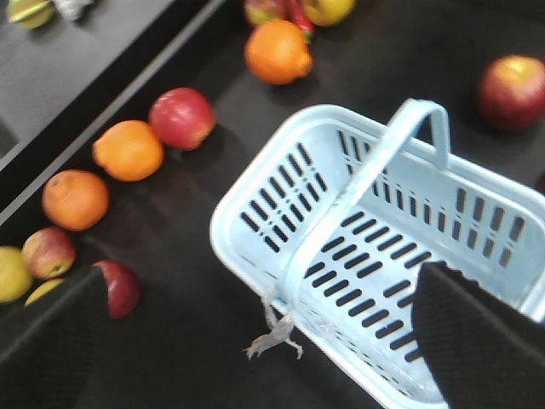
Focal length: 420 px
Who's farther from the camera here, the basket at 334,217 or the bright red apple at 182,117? The farther one is the bright red apple.
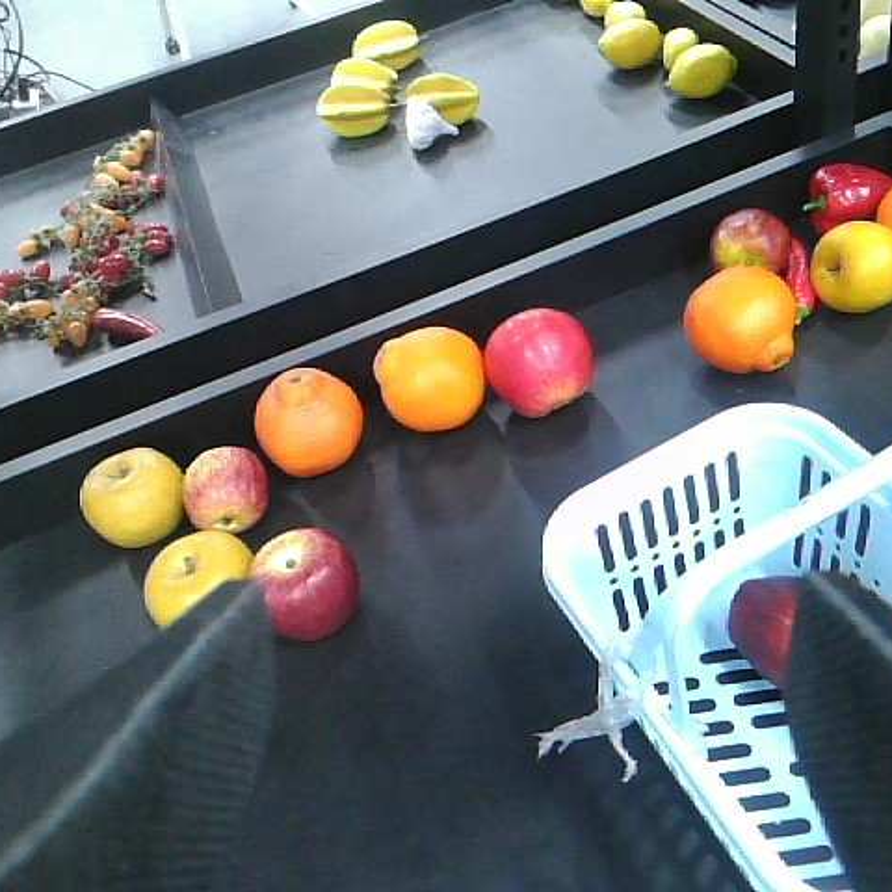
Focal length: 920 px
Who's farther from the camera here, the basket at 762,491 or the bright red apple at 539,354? The farther one is the bright red apple.
